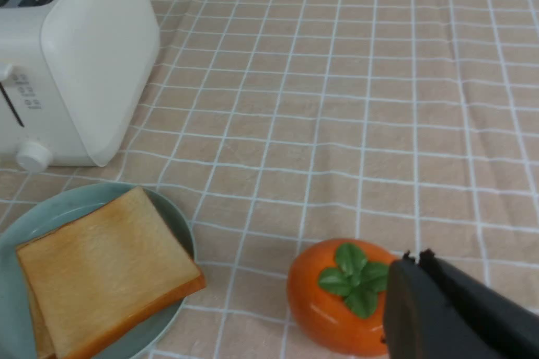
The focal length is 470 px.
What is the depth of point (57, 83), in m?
0.387
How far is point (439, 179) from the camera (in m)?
0.430
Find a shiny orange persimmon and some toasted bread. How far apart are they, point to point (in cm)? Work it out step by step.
Shiny orange persimmon: pixel (350, 334), depth ~ 29.6 cm
Toasted bread: pixel (110, 269), depth ~ 36.4 cm
Difference in the image plane ~ 16.9 cm
Depth difference = 36.4 - 29.6 = 6.8 cm
Total distance = sqrt(difference in the image plane**2 + depth difference**2) = sqrt(16.9**2 + 6.8**2) = 18.2 cm
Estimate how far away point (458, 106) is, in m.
0.490
